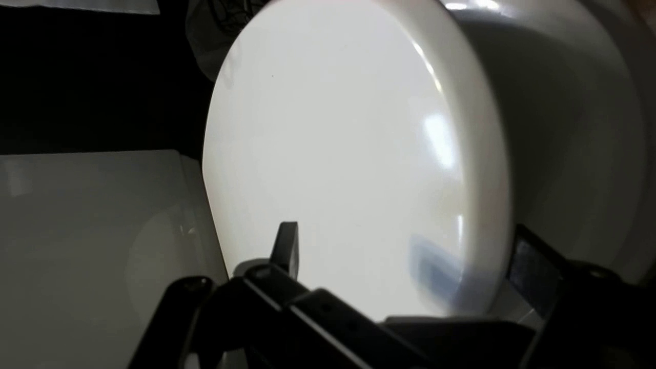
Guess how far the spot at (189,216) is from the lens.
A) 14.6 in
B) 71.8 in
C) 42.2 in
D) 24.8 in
D)
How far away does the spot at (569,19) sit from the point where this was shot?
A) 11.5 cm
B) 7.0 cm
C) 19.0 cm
C)
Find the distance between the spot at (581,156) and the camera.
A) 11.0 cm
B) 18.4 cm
B)
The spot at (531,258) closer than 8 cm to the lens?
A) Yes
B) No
B)
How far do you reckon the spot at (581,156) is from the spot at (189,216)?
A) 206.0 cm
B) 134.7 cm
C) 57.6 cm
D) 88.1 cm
C)
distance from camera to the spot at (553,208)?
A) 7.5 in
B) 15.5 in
A)
